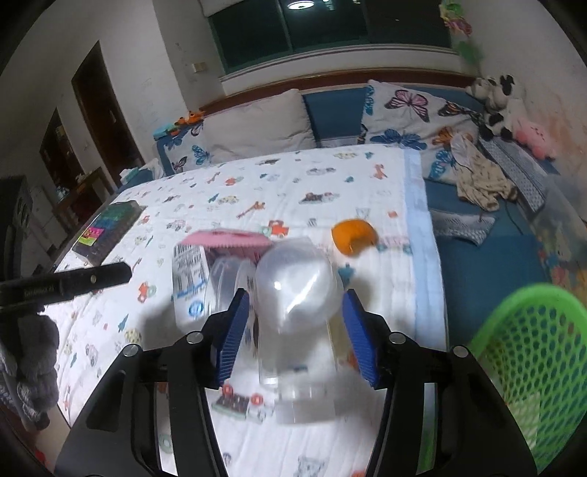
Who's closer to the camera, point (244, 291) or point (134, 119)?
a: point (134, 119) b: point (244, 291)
b
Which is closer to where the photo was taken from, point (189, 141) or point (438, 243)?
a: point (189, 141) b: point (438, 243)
b
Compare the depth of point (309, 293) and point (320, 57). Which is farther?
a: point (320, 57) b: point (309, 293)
a
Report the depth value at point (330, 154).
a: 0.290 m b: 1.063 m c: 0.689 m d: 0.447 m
d
